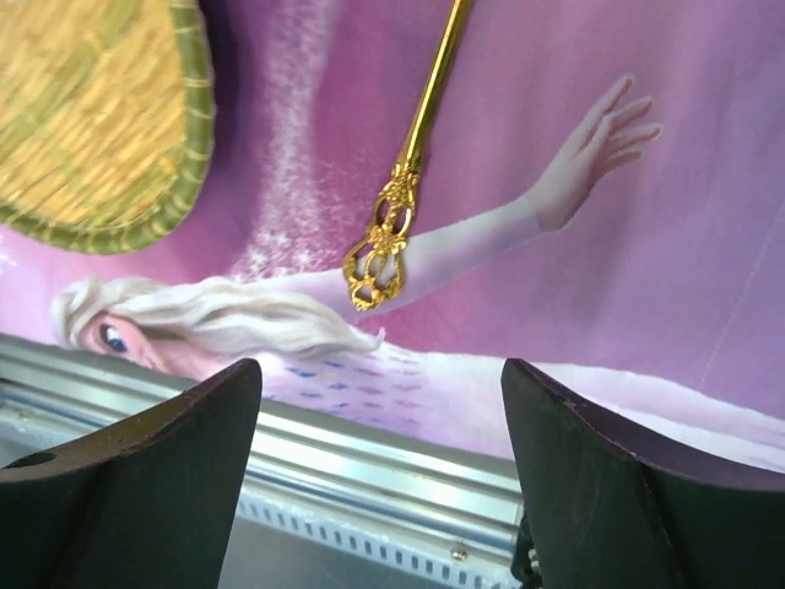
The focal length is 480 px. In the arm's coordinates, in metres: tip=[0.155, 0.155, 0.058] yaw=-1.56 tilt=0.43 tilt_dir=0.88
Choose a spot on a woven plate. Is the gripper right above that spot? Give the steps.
Woven plate: at (107, 86)
Spot straight below the gripper: (421, 287)
Offset right in the image ~ -0.116 m
Offset up in the image ~ 0.065 m
Image right, in the arm's axes = (cos(yaw), sin(yaw)) = (cos(-1.56), sin(-1.56)) = (0.011, -1.000)
Image up, in the arm's axes = (-sin(yaw), cos(yaw)) = (1.000, 0.011)
Move = offset right * image right + offset up * image up = -0.116 * (0.011, -1.000) + 0.065 * (1.000, 0.011) = (0.064, 0.117) m
New position = tip + move = (0.155, 0.155) + (0.064, 0.117) = (0.219, 0.272) m
Length of the move = sqrt(0.064**2 + 0.117**2) = 0.133 m
Lined up (within 0.02 m)? 0.133 >= 0.02, so no
